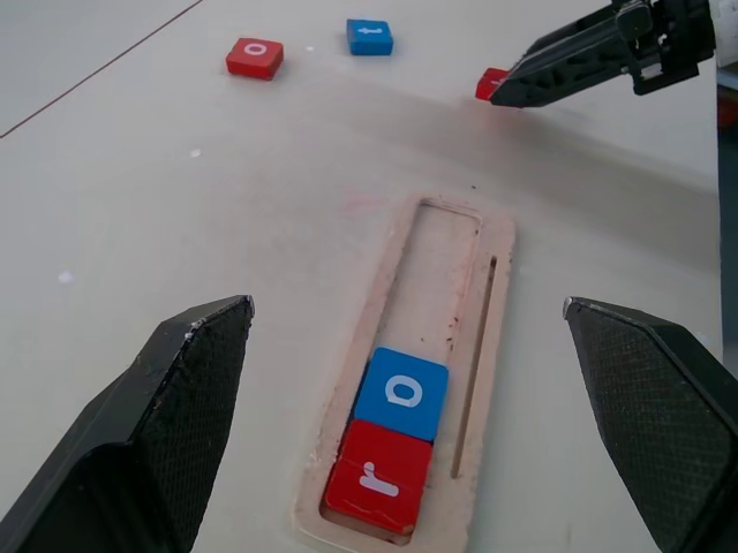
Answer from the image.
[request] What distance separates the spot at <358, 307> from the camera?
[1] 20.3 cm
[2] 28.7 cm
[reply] [1] 20.3 cm
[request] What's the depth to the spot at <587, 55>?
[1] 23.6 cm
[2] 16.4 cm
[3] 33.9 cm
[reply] [1] 23.6 cm
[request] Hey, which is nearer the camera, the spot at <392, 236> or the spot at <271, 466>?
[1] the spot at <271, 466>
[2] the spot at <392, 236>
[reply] [1] the spot at <271, 466>
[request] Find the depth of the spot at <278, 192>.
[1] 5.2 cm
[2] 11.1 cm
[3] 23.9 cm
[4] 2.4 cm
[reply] [3] 23.9 cm
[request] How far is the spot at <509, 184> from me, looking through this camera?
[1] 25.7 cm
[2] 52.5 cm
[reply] [1] 25.7 cm
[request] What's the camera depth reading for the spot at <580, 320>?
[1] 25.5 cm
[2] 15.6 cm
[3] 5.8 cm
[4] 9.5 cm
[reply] [4] 9.5 cm
